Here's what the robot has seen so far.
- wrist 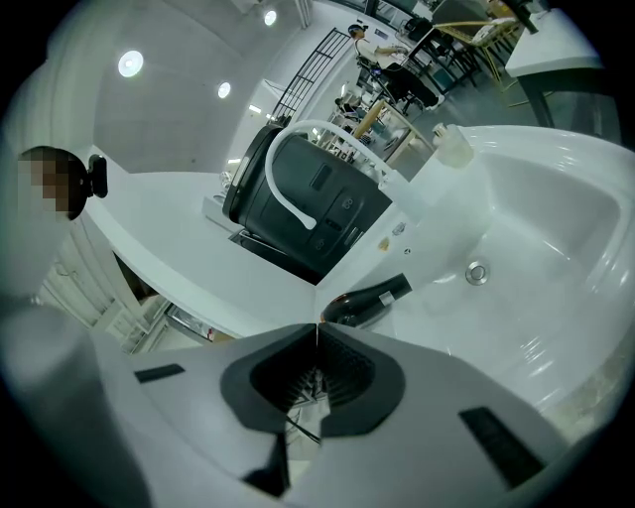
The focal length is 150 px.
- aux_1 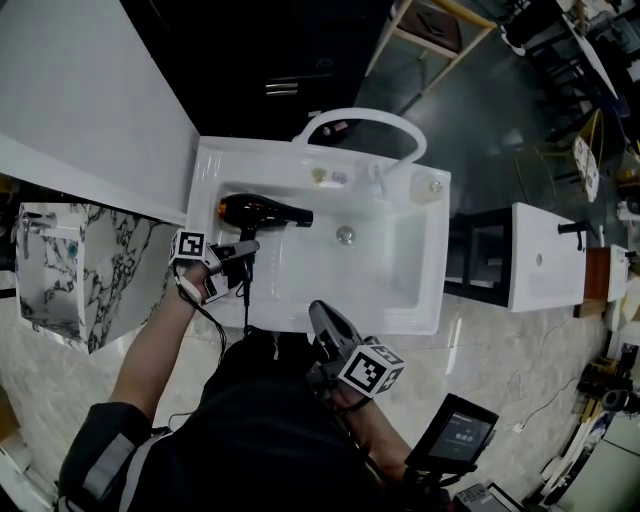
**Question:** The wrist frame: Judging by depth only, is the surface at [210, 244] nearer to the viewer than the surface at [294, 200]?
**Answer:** yes

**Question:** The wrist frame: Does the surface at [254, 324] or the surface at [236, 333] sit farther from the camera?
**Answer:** surface at [236, 333]

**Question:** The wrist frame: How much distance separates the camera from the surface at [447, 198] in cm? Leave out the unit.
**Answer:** 25.3

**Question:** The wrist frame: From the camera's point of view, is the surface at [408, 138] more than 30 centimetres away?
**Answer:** yes

